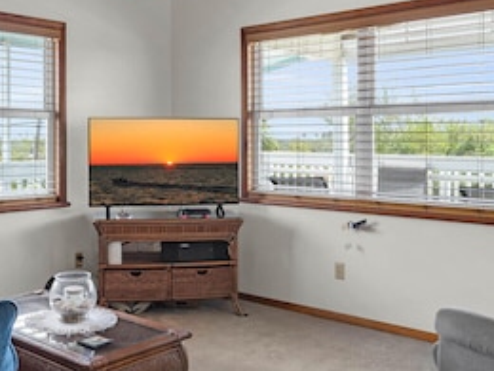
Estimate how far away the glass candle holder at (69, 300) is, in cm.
271.1
